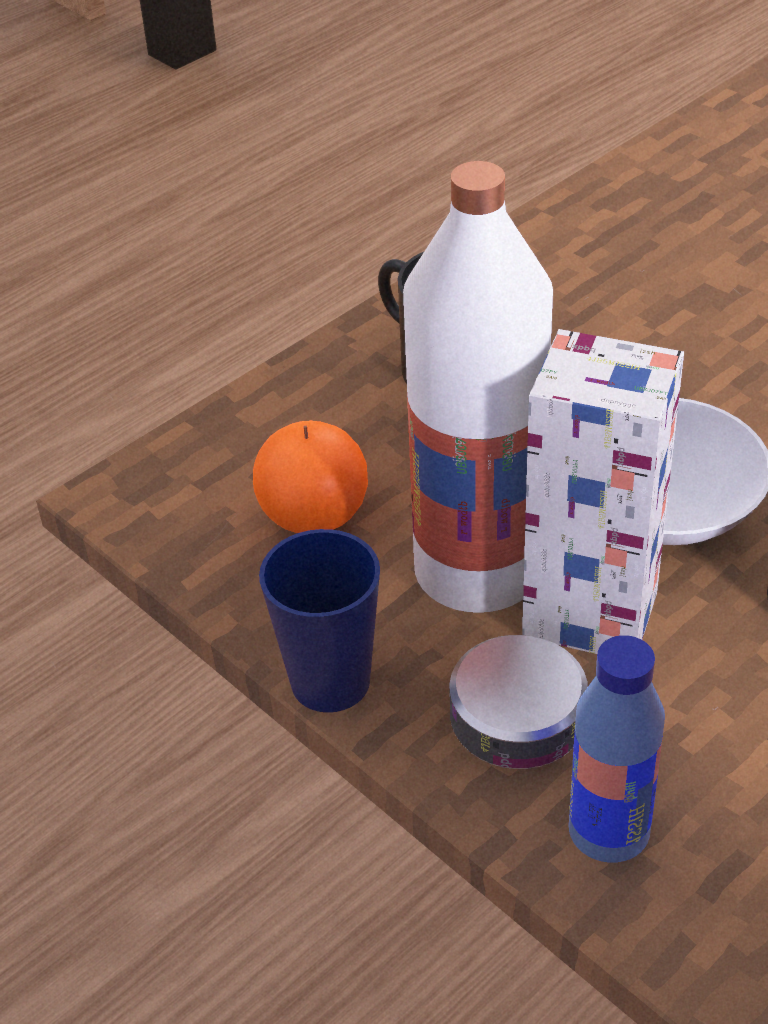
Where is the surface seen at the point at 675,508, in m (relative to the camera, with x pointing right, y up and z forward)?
(0.206, 0.002, 1.132)

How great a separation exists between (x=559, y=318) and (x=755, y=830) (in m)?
0.50

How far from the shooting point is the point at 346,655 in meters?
0.97

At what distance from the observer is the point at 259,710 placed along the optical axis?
6.428 feet

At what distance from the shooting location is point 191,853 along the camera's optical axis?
5.953 ft

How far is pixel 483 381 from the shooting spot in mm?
935

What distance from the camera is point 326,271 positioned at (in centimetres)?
261.1

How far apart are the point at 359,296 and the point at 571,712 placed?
5.466 feet

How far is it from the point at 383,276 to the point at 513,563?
0.31 meters

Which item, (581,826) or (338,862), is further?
(338,862)

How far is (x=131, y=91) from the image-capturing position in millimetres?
3058

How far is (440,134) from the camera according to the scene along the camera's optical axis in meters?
2.90

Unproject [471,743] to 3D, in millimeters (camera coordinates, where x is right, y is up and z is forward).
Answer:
(53, -141, 977)

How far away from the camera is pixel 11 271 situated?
104.24 inches

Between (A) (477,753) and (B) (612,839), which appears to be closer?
(B) (612,839)

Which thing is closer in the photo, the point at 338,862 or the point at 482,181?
the point at 482,181

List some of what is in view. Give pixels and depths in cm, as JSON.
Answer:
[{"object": "can", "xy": [516, 701], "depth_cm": 97.3}, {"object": "bottle", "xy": [616, 753], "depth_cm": 85.8}]

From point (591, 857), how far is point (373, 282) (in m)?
1.75
